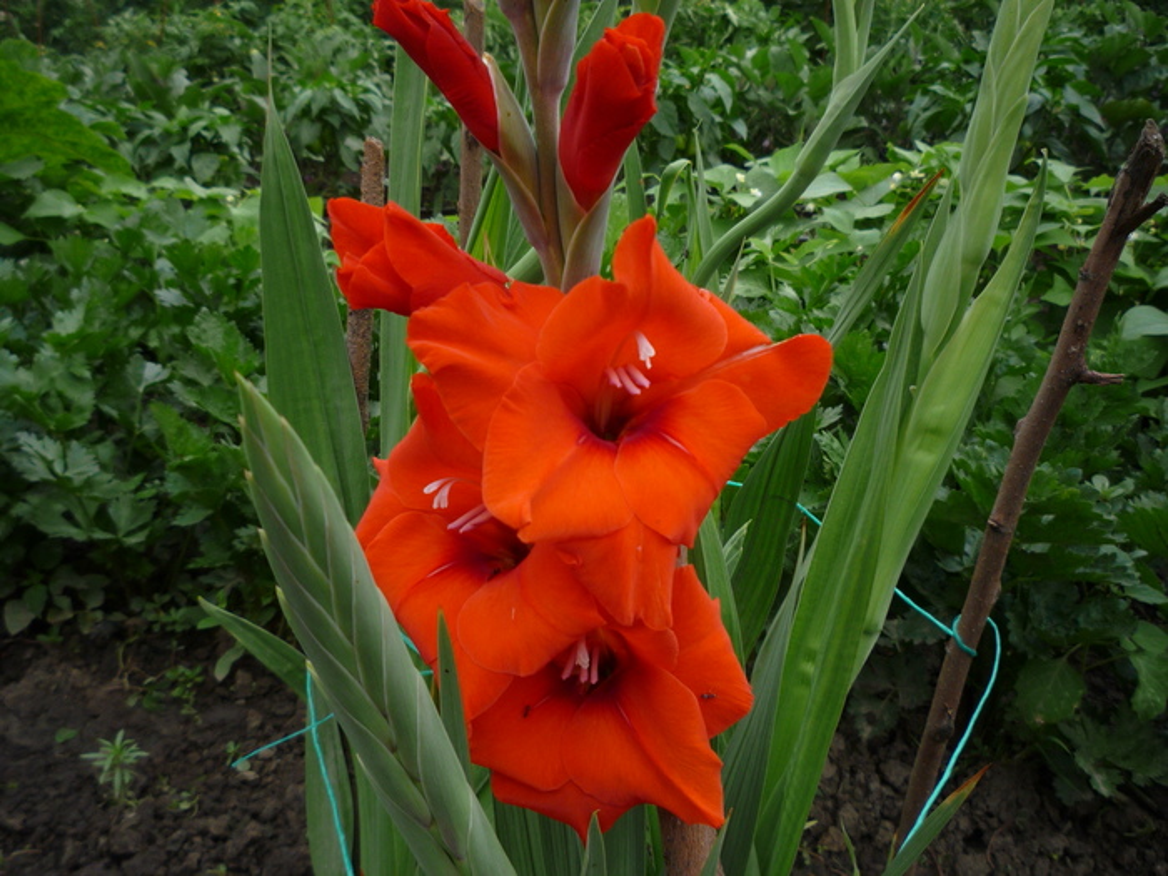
Tell me how wide the long narrow leaf at column 307, row 327 is.
1. 16 mm
2. 113 mm
3. 58 mm
4. 30 mm
-> 4. 30 mm
What depth does the camera see the long narrow leaf at column 307, row 327 at?
1. 270 mm
2. 991 mm
3. 141 mm
4. 517 mm
-> 4. 517 mm
